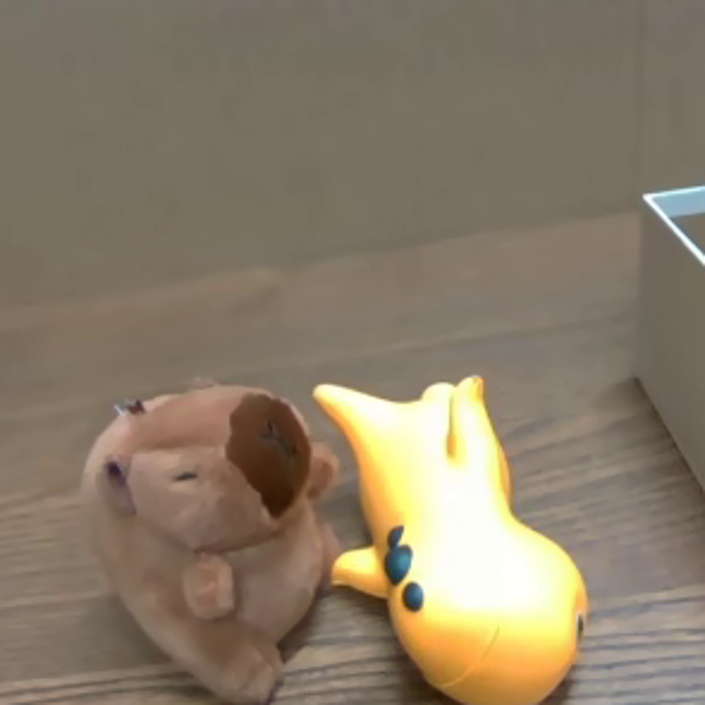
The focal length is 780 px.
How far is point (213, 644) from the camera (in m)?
0.268
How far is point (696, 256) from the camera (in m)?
0.302
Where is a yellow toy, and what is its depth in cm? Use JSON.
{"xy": [476, 579], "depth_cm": 23.8}
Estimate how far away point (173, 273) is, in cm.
61.8
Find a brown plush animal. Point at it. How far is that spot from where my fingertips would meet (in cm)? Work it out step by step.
Where the fingertips would meet: at (342, 626), depth ≈ 9.5 cm
Brown plush animal: at (206, 479), depth ≈ 24.7 cm
Ahead = object depth − fingertip depth = 24.7 − 9.5 = 15.2 cm
Right of the fingertips ≈ -4.5 cm
Down from the fingertips ≈ 0.7 cm
Distance = √(ahead² + right² + down²) = √(15.2² + (-4.5)² + 0.7²) = 15.9 cm
